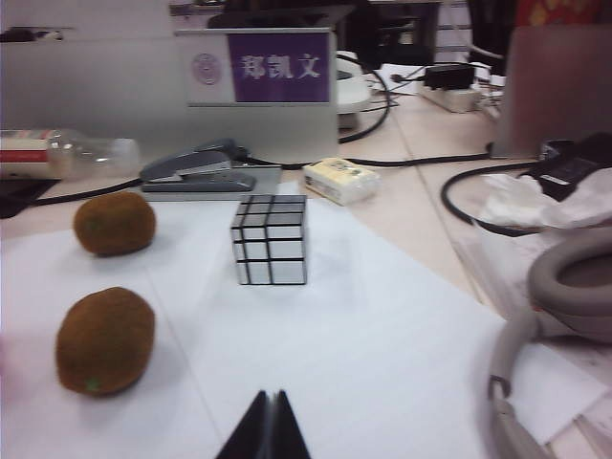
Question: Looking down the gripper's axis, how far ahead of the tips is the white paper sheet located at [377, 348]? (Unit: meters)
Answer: 0.153 m ahead.

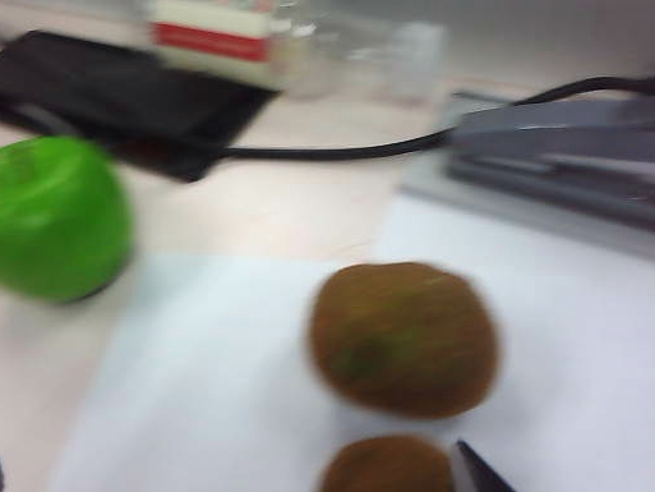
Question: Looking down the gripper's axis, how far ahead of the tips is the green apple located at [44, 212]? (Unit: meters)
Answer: 0.149 m ahead.

